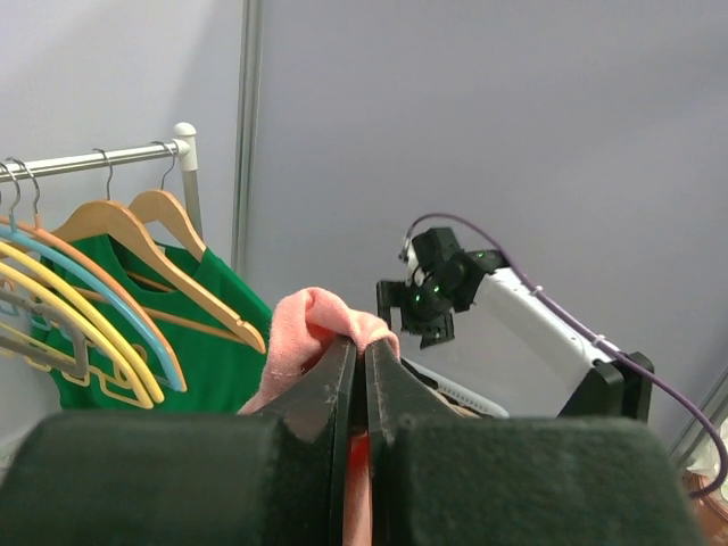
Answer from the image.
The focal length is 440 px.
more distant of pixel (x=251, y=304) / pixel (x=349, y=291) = Pixel (x=349, y=291).
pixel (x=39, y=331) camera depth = 50.2cm.
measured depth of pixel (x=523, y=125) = 74.0cm.
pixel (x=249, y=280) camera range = 116.4cm.
